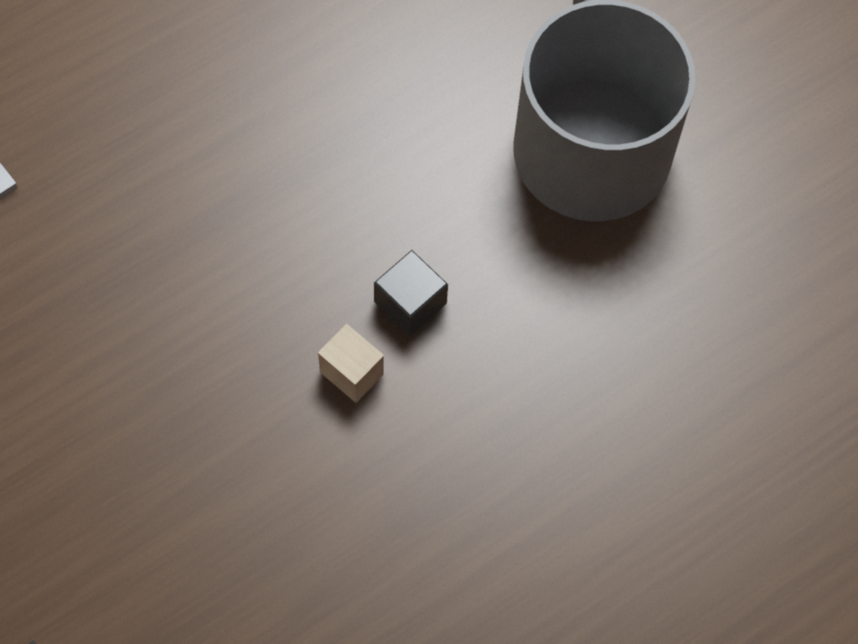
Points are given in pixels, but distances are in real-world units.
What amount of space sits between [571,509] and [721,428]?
0.091m

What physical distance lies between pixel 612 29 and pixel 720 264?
0.456 feet

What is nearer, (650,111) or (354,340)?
(354,340)

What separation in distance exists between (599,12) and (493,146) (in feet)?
0.326

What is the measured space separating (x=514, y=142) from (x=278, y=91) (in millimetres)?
135

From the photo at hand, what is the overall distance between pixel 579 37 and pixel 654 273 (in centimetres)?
13.3

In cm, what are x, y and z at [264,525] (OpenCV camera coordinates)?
(-8.4, 10.3, 95.0)

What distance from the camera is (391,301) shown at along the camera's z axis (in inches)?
38.28

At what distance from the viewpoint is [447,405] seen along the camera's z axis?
3.205ft

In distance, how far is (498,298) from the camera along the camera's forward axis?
39.42 inches

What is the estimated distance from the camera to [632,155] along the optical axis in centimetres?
95.2

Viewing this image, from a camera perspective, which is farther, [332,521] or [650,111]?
[650,111]

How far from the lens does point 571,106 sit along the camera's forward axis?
3.421 ft

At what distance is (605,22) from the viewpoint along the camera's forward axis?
3.257 ft

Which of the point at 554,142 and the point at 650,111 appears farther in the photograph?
the point at 650,111

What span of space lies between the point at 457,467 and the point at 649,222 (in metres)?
0.176

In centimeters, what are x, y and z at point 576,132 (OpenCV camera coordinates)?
(8.2, -10.5, 103.7)

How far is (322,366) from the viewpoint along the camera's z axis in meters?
0.972

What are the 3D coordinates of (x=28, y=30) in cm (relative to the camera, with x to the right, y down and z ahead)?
(-22.6, -16.5, 105.9)

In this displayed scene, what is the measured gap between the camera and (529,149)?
0.992 meters

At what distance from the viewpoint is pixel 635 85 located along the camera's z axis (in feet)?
3.412
